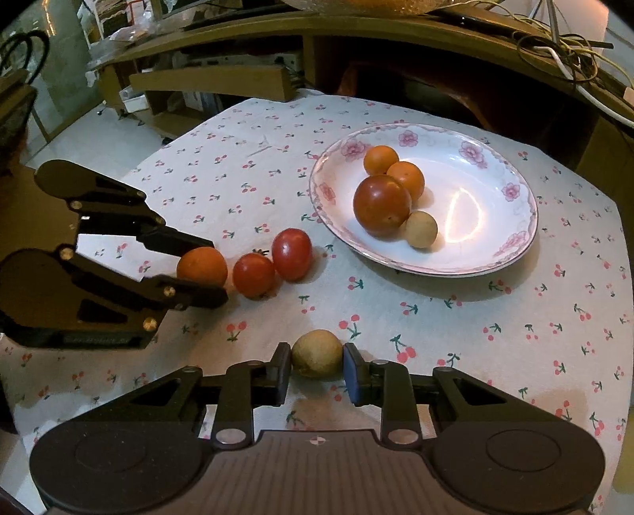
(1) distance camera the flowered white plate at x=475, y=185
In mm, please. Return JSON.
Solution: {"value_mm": 227}
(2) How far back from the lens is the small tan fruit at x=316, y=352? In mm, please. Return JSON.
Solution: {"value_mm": 139}
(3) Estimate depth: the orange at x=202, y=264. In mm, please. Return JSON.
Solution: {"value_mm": 173}
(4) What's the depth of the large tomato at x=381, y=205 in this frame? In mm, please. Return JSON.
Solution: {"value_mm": 186}
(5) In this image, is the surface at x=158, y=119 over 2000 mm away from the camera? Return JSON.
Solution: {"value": false}
